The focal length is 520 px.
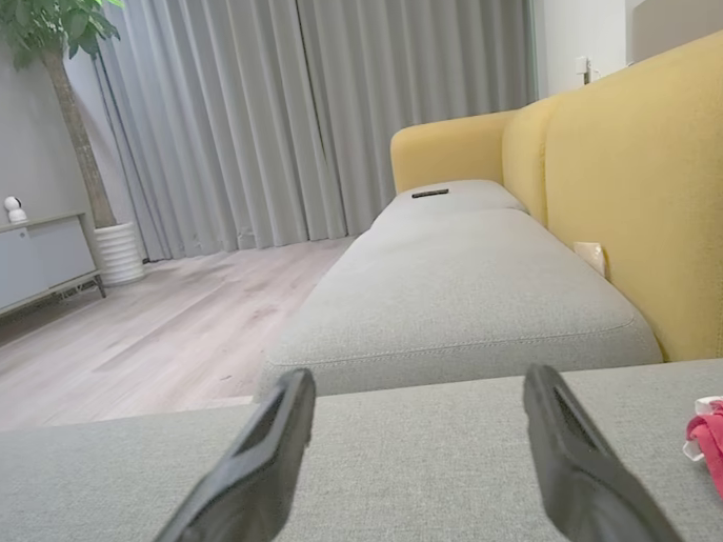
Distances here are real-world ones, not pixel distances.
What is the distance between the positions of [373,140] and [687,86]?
3247 millimetres

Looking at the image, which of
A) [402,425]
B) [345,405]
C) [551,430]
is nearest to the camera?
[551,430]

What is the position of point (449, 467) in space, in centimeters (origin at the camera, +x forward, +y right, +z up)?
(32.7, 5.8, -13.0)

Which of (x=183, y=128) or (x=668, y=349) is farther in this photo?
(x=183, y=128)

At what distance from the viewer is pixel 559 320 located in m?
0.667

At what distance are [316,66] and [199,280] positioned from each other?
1.650 meters

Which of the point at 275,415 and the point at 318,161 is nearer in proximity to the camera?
the point at 275,415

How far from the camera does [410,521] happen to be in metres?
0.281

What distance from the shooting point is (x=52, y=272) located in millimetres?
2772

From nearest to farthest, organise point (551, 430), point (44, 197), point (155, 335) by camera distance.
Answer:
point (551, 430), point (155, 335), point (44, 197)

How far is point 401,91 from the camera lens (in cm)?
367.5

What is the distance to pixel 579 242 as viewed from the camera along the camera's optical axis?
3.804 ft

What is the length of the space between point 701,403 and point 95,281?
142.73 inches

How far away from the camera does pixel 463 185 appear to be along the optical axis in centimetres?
234.7

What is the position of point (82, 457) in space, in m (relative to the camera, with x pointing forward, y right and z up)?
(0.452, -0.241, -0.161)

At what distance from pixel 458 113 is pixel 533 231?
8.679 ft

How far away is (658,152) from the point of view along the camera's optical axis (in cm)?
68.2

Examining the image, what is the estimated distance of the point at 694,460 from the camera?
28.2cm

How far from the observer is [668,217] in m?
0.647

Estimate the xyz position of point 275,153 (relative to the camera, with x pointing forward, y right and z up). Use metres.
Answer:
(3.901, -0.600, 0.820)

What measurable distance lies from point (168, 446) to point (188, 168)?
3.849 meters

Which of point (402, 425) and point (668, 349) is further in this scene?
point (668, 349)

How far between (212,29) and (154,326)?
2329mm
